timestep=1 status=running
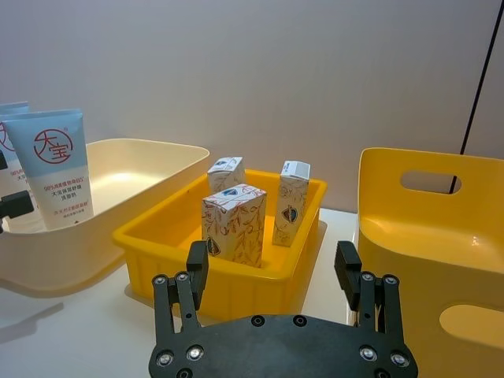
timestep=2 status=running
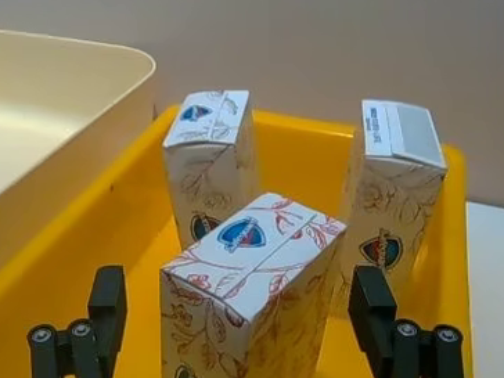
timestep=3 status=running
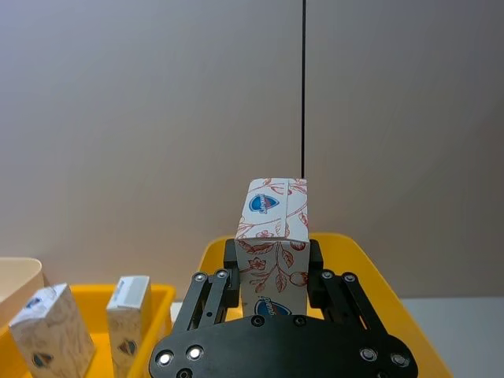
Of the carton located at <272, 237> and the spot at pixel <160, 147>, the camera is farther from the spot at pixel <160, 147>.
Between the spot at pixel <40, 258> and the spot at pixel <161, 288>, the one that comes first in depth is the spot at pixel <161, 288>.
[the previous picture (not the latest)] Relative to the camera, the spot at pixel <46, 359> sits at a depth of 137 mm.
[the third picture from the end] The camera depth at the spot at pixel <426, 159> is 436 mm.
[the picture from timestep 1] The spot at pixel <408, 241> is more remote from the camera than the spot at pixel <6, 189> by 62 mm.
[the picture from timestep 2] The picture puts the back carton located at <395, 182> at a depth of 244 mm.
